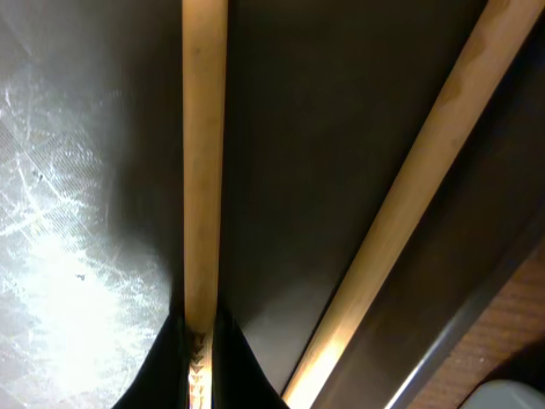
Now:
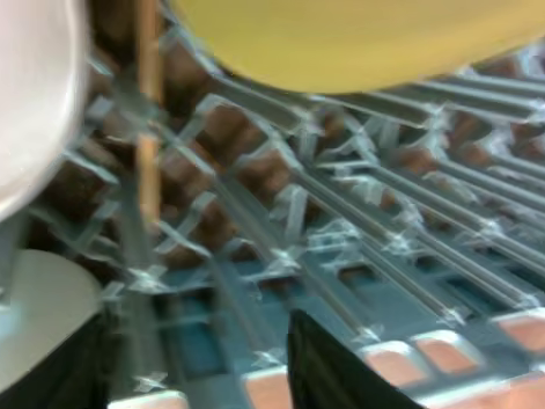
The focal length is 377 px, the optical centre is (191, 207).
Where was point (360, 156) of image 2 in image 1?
out of view
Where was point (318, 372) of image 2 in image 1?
on the gripper
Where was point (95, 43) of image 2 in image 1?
out of view
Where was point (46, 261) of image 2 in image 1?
out of view
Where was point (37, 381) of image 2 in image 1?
on the gripper
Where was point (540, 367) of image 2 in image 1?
out of view
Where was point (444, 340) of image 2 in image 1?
out of view
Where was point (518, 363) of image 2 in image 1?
out of view
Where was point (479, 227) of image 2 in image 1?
out of view
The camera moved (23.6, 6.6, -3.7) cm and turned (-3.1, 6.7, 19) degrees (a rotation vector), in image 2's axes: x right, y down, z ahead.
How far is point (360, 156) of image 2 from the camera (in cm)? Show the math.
Match in image 1: out of view, so can't triangulate
Estimated depth ≈ 22.8 cm
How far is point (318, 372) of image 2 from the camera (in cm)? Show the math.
Match in image 1: it moves with the camera, so can't triangulate
Estimated depth ≈ 7.1 cm
